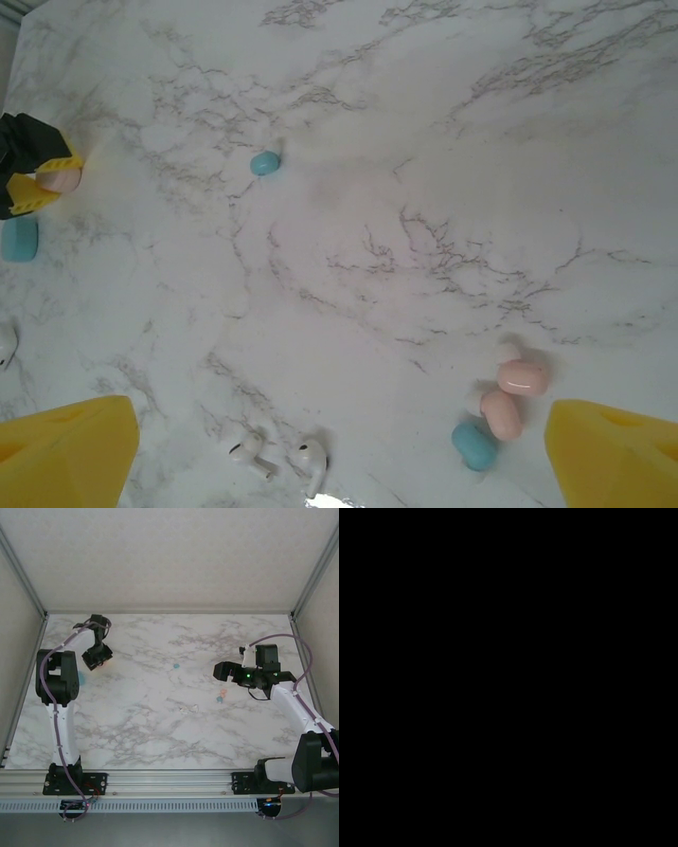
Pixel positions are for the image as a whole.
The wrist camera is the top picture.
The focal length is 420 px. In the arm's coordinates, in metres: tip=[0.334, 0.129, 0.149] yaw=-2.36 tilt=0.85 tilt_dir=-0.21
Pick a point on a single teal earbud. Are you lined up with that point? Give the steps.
Single teal earbud: at (266, 163)
Going straight down, the gripper lands at: (487, 375)
Error right in the image ≈ -0.136 m
Error up in the image ≈ 0.142 m
Image right, in the arm's axes = (cos(yaw), sin(yaw)) = (cos(-2.36), sin(-2.36)) = (-0.710, -0.704)
Image up, in the arm's axes = (-sin(yaw), cos(yaw)) = (0.704, -0.710)
Move = error right * image right + error up * image up = -0.136 * (-0.710, -0.704) + 0.142 * (0.704, -0.710) = (0.197, -0.005) m
Goal = tip + move = (0.334, 0.129) + (0.197, -0.005) = (0.531, 0.124) m
Distance to move = sqrt(0.197^2 + (-0.005)^2) = 0.197 m
Lined up (within 0.02 m)? 0.197 >= 0.02, so no
